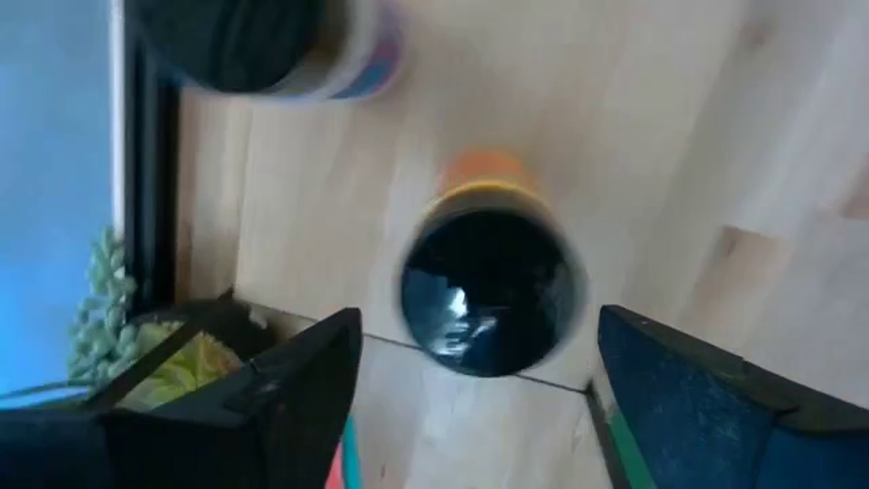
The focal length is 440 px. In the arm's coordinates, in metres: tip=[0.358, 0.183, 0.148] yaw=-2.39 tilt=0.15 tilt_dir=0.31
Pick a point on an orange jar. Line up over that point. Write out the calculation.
Orange jar: at (489, 291)
Spot straight below the gripper: (478, 318)
Gap right in the image ≈ 0.003 m
Gap up in the image ≈ 0.007 m
Image right, in the arm's axes = (cos(yaw), sin(yaw)) = (cos(-2.39), sin(-2.39)) = (-0.731, -0.683)
Image up, in the arm's axes = (-sin(yaw), cos(yaw)) = (0.683, -0.731)
Move = gap right × image right + gap up × image up = 0.003 × (-0.731, -0.683) + 0.007 × (0.683, -0.731) = (0.003, -0.007) m
Goal = tip + move = (0.358, 0.183) + (0.003, -0.007) = (0.361, 0.176) m
Length of the move = √(0.003² + (-0.007)²) = 0.008 m
Lined up before the move (within 0.02 m)? 0.008 < 0.02, so yes
